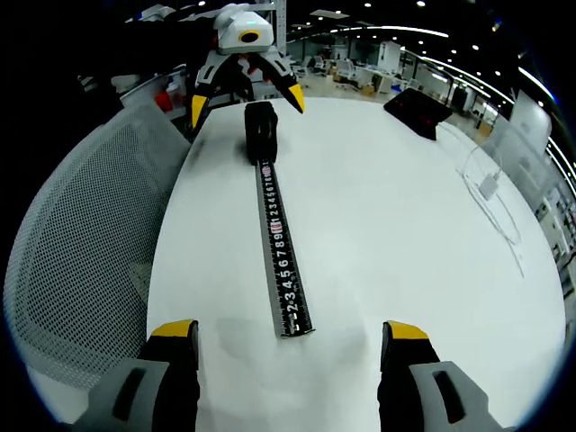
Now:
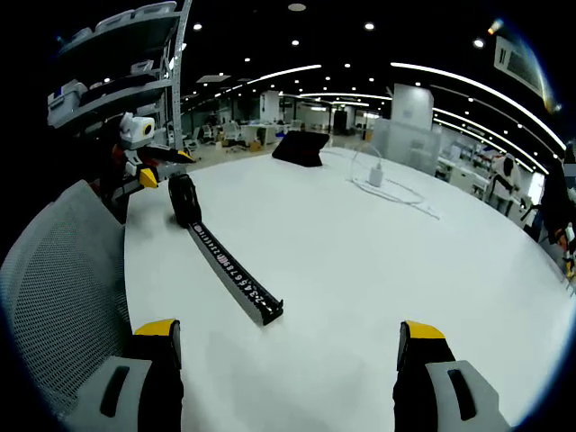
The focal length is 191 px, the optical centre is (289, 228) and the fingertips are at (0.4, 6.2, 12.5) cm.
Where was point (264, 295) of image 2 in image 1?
[299, 305]
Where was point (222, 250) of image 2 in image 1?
[281, 214]
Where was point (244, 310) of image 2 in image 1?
[271, 309]
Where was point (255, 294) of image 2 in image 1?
[291, 298]
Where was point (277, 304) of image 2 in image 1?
[308, 326]
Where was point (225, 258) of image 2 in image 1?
[280, 227]
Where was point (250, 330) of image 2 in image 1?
[266, 336]
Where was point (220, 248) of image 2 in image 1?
[279, 209]
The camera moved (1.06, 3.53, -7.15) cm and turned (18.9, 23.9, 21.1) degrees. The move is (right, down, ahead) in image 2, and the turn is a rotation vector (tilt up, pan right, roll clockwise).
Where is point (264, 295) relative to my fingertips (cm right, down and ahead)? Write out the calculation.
Match in image 1: (299, 305)
Lens distortion: small
Corrected for the turn = (299, 305) rotated by (-18.9, -23.9, -21.1) degrees = (260, 402)
Parallax in y = 402 - 295 = 107 px
Pixels from centre = 402 - 228 = 174 px
Depth = (focal length · move down - pixels from centre · move ahead) / parallax = (191 · 3.53 - 174 · (-7.15)) / 107 = (674.23 - (-1244.1)) / 107 = 1918.33 / 107 = 17.9 cm
Right of the camera ≈ -2.5 cm
Down from the camera ≈ 6.6 cm
Offset = (right, down, depth) - fingertips = (-2.5, 6.6, 17.9) - (0.4, 6.2, 12.5) = (-2.9, 0.4, 5.4) cm
Would the fingertips close on that exact spot? no
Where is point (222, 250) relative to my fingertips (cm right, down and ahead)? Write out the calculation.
Match in image 1: (281, 214)
Lens distortion: small
Corrected for the turn = (281, 214) rotated by (-18.9, -23.9, -21.1) degrees = (201, 301)
Parallax in y = 301 - 250 = 51 px
Pixels from centre = 301 - 228 = 73 px
Depth = (focal length · move down - pixels from centre · move ahead) / parallax = (191 · 3.53 - 73 · (-7.15)) / 51 = (674.23 - (-521.95)) / 51 = 1196.18 / 51 = 23.5 cm
Right of the camera ≈ -8.6 cm
Down from the camera ≈ 2.8 cm
Offset = (right, down, depth) - fingertips = (-8.6, 2.8, 23.5) - (0.4, 6.2, 12.5) = (-9.0, -3.4, 11.0) cm
Would the fingertips close on that exact spot? no
